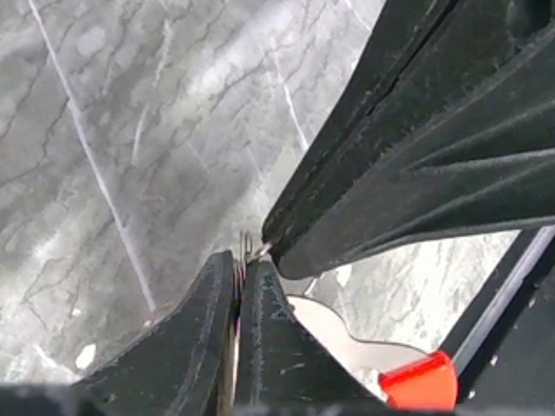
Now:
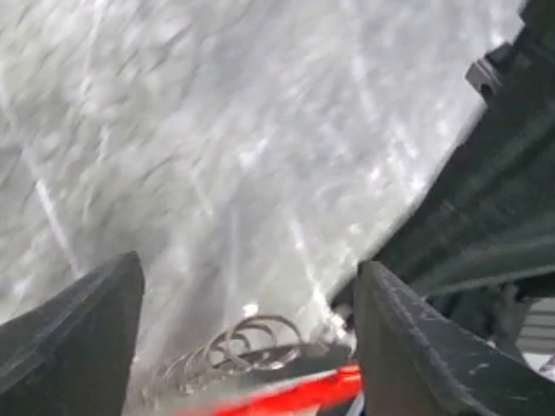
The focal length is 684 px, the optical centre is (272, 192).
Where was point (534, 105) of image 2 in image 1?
moved
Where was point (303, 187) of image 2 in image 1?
hidden
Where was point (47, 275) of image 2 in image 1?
[80, 233]
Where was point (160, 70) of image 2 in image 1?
out of view
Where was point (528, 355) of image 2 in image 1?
out of view
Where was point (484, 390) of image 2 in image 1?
on the gripper
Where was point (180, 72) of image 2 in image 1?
out of view
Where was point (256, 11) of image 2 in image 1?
out of view
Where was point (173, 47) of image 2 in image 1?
out of view
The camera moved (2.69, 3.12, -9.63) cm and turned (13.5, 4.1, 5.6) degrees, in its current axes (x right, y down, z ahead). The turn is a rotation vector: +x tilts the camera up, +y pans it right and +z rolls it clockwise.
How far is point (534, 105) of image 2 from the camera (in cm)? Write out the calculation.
Match in image 1: it moved, so can't triangulate
Depth: about 16.0 cm
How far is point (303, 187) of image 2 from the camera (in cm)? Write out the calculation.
Match in image 1: hidden, so can't triangulate
Depth: about 39.0 cm
